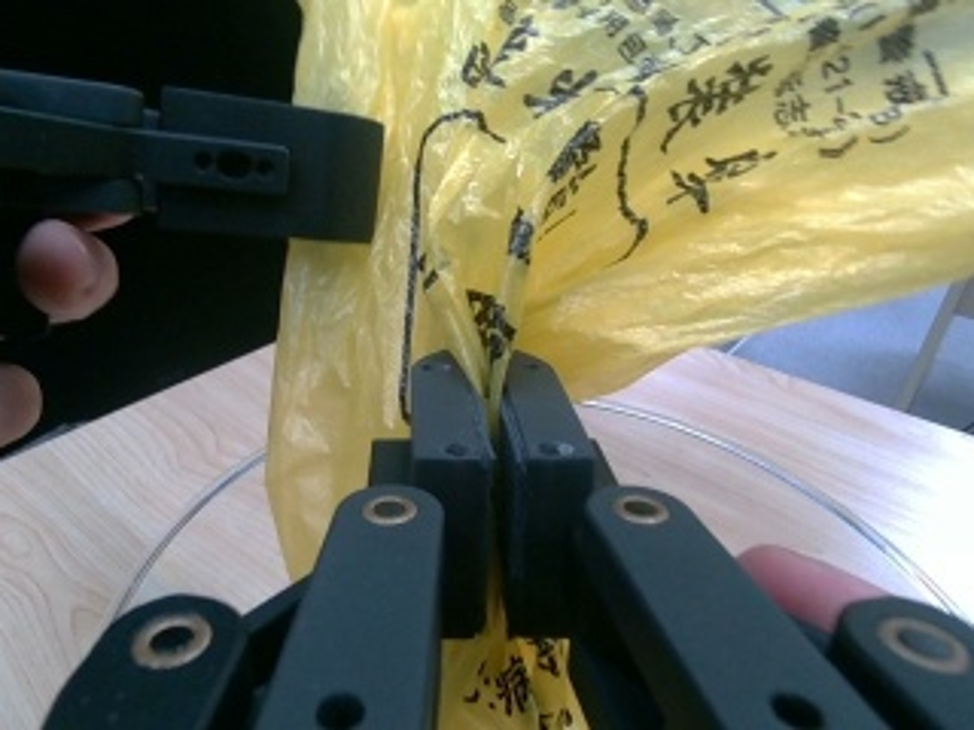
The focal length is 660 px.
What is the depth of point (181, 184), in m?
0.116
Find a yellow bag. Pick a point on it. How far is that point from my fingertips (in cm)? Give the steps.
Where the fingertips would meet: at (473, 403), depth: about 11.2 cm
Yellow bag: at (689, 174), depth: about 10.4 cm
Ahead = object depth - fingertip depth = 10.4 - 11.2 = -0.8 cm
Right of the fingertips: about 3.4 cm
Down from the fingertips: about -3.7 cm
Total distance = sqrt(ahead^2 + right^2 + down^2) = sqrt((-0.8)^2 + 3.4^2 + (-3.7)^2) = 5.1 cm
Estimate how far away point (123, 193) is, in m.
0.114
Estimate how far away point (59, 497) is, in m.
0.384
